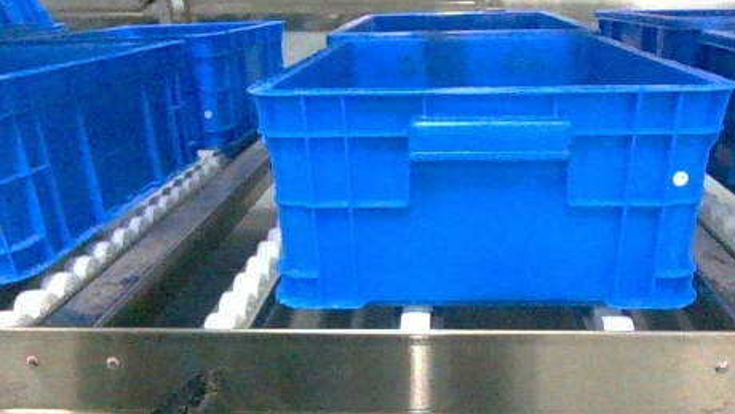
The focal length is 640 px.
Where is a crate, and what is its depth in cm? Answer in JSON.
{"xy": [478, 168], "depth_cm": 42.7}
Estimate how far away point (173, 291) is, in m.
0.527
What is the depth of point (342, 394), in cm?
43.6
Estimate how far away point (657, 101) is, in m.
0.406
